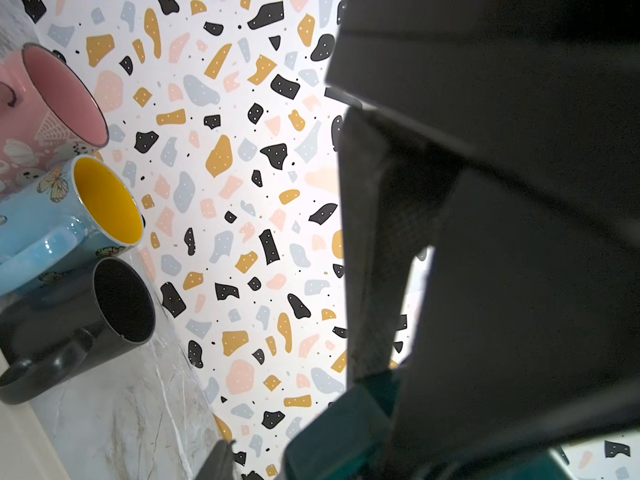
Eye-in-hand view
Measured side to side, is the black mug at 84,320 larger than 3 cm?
Yes.
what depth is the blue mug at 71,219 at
Approximately 25 cm.
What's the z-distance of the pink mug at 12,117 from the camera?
Approximately 25 cm.
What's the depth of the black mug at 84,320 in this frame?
Approximately 24 cm.
